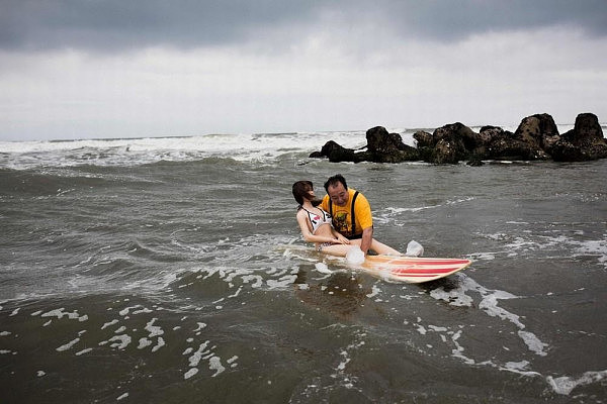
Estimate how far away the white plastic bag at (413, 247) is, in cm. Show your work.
Opposite edges: (405, 249), (424, 249)
True size ≈ 28.2 cm
Size in pixels = 424 - 405 = 19 px
Focal length ≈ 430 px
Distance from the camera = focal length × true size / size in pixels = 430 × 28.2 / 19 = 638.2 cm
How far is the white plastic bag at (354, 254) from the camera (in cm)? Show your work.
Opposite edges: (345, 256), (364, 256)
True size ≈ 29.6 cm
Size in pixels = 364 - 345 = 19 px
Distance from the camera = focal length × true size / size in pixels = 430 × 29.6 / 19 = 669.9 cm
